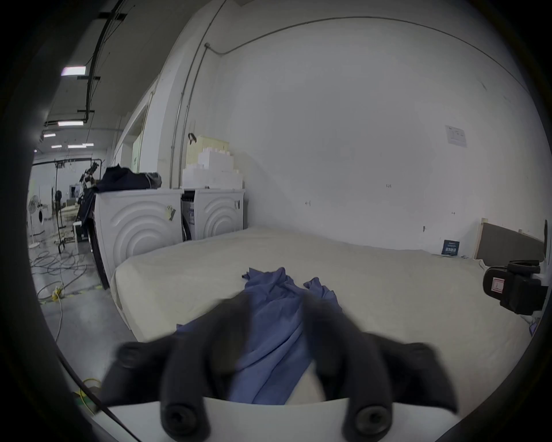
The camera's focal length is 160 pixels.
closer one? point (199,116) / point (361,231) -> point (361,231)
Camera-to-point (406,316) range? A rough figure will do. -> ~34 cm
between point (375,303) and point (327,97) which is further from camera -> point (327,97)
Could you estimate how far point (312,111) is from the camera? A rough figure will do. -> ~119 cm
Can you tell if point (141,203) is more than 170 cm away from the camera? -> no
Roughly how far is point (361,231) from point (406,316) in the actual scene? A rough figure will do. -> ~89 cm
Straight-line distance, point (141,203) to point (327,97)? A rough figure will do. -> ~159 cm
